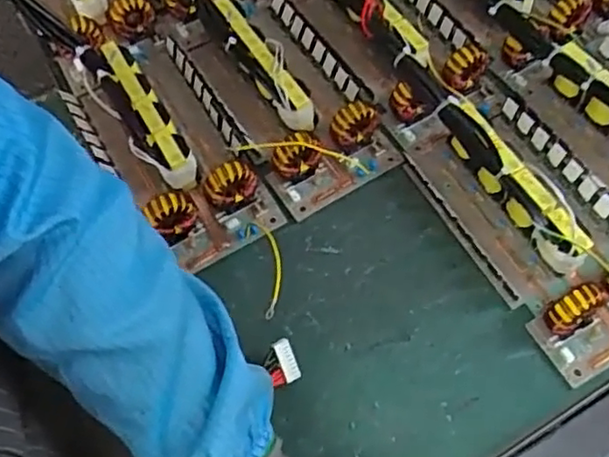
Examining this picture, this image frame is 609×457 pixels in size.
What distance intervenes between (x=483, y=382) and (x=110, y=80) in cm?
46.2

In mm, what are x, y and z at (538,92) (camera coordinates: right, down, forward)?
(254, -148, 676)

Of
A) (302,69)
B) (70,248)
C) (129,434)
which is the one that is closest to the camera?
(70,248)

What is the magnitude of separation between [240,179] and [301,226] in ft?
0.249

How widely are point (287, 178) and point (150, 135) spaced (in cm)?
14.0

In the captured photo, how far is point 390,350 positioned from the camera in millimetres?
555

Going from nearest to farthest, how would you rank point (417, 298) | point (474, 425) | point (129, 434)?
point (129, 434), point (474, 425), point (417, 298)

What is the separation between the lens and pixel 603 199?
575mm

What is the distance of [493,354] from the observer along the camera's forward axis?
54.3cm

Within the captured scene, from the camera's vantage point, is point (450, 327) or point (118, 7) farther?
point (118, 7)

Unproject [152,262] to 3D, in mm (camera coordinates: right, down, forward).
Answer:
(-86, 19, 366)

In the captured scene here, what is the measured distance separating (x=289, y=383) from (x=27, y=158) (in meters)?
0.319

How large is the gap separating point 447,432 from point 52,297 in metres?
0.336

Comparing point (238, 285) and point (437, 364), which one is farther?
point (238, 285)

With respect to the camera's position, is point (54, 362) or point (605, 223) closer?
point (54, 362)

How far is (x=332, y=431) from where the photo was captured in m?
0.526

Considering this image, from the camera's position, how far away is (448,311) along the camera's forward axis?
57.0 centimetres

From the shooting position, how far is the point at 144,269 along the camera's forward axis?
0.360 meters

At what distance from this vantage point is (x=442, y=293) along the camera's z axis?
0.578m

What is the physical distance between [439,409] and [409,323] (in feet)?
0.264

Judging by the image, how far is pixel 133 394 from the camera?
1.177ft

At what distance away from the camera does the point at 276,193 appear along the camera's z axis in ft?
2.105

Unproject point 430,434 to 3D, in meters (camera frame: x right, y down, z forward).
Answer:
(0.103, 0.169, 0.516)
